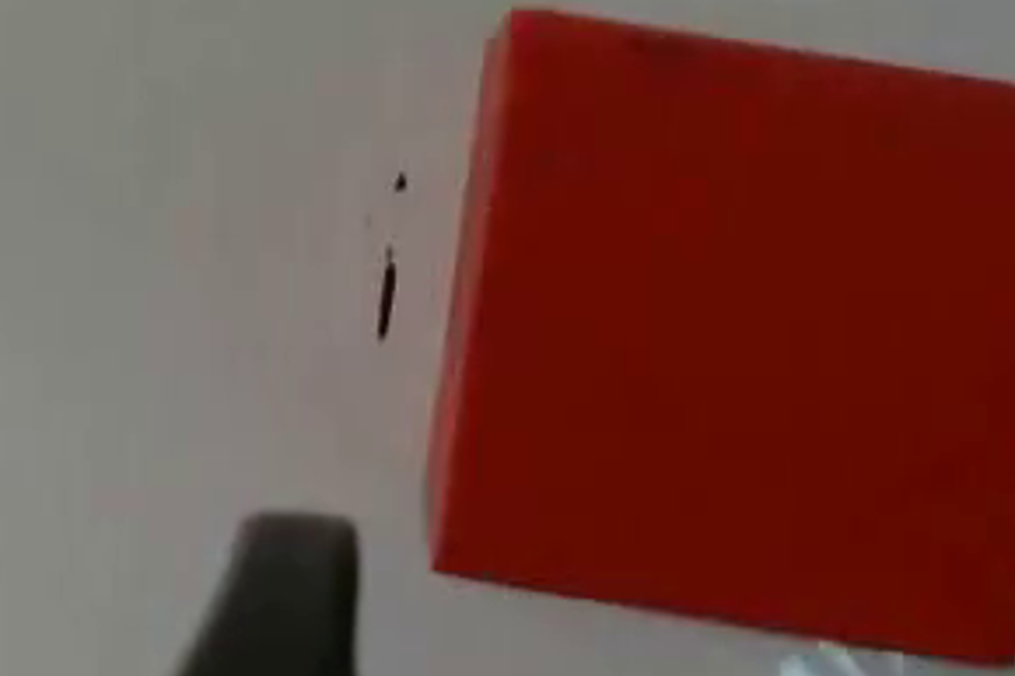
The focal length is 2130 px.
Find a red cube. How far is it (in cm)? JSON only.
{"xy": [754, 334], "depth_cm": 17.8}
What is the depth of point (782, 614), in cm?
17.7
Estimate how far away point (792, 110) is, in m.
0.179
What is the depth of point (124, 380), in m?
0.233
